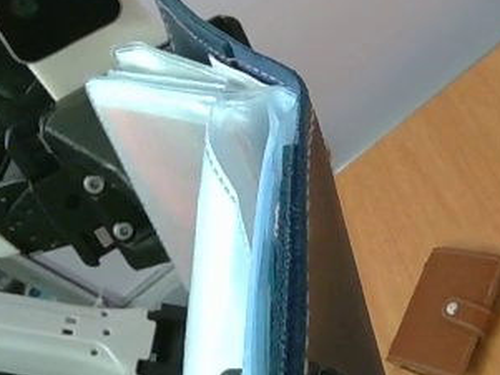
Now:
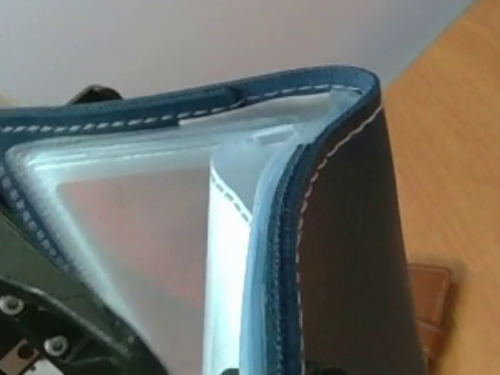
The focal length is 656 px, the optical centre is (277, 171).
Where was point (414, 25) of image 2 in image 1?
[476, 31]
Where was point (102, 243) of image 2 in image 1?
moved
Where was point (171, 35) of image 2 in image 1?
[247, 19]
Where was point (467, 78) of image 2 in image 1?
out of view
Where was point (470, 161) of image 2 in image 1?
out of view
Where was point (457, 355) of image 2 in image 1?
out of view
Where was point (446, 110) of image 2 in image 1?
out of view
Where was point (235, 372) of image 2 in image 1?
on the gripper
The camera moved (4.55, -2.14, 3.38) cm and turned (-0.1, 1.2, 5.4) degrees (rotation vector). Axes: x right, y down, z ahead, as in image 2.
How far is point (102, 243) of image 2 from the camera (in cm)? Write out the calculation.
In image 1: it moved, so can't triangulate
Estimated depth ≈ 12.8 cm
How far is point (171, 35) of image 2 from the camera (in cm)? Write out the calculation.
In image 1: (247, 19)
Lens distortion: small
Corrected for the turn = (247, 19) rotated by (0.1, -1.2, -5.4) degrees = (219, 22)
Parallax in x = 219 - 171 = 48 px
Pixels from centre = 219 - 277 = -58 px
Depth = (focal length * move right - pixels from centre * move ahead) / parallax = (656 * 4.55 - (-58) * 3.38) / 48 = (2984.8 - (-196.04)) / 48 = 3180.84 / 48 = 66.3 cm
